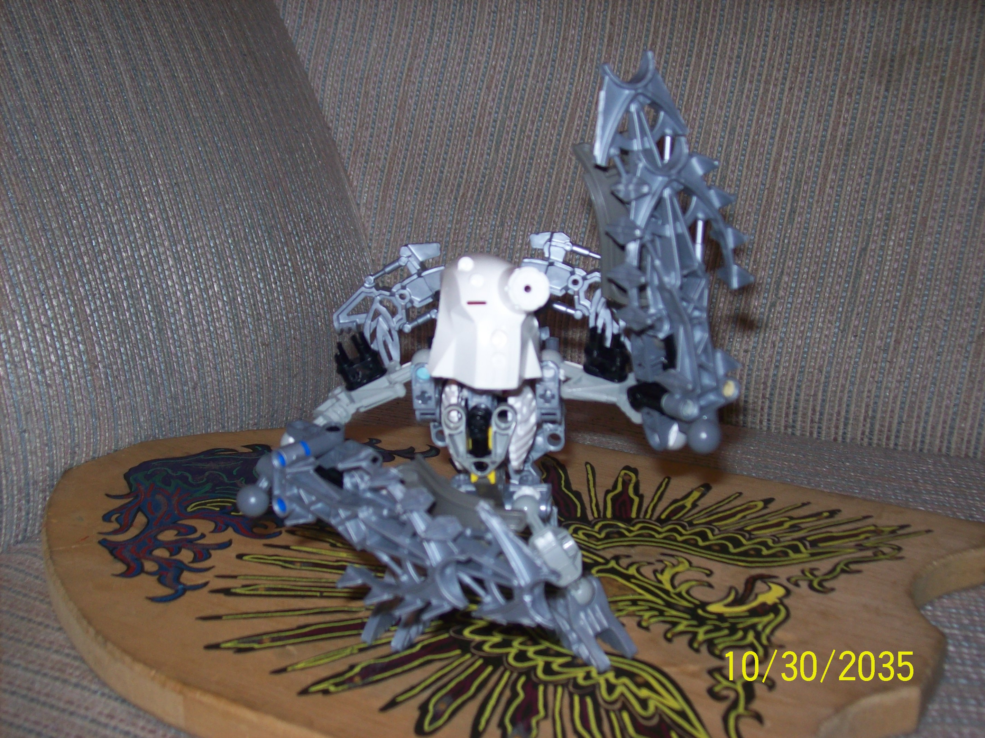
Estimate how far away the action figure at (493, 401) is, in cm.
39.7
